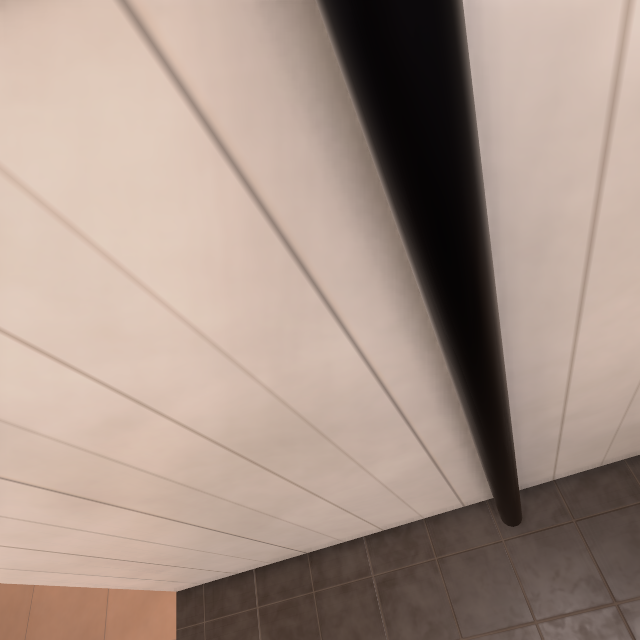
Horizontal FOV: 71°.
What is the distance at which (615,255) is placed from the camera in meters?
0.363

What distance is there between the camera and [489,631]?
0.890 meters

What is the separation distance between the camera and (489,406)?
14.86 inches

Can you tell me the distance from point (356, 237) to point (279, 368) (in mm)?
159

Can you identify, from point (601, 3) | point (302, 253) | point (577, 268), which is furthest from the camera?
point (577, 268)

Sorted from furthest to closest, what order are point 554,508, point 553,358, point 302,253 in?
1. point 554,508
2. point 553,358
3. point 302,253

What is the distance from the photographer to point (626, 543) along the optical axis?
0.879 meters

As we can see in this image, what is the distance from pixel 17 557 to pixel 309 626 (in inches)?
25.33

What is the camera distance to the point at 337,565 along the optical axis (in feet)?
3.470

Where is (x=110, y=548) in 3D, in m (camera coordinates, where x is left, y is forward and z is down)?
(0.351, 0.745, 0.383)

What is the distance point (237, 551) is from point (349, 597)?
0.290 metres

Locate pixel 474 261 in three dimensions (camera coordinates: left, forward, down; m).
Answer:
(-0.078, 0.224, -0.029)

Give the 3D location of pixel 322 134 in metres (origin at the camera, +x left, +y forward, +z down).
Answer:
(-0.001, 0.230, -0.096)

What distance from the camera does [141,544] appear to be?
762 mm

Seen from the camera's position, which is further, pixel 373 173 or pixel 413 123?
pixel 373 173

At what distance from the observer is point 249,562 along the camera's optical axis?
1055 mm

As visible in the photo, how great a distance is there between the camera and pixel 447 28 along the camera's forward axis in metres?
0.137

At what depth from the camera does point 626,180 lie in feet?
0.979

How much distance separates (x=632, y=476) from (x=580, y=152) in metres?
0.929

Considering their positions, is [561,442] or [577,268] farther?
[561,442]

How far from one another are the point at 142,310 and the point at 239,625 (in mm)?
1068

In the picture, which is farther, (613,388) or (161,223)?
(613,388)

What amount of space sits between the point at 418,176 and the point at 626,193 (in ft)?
0.722
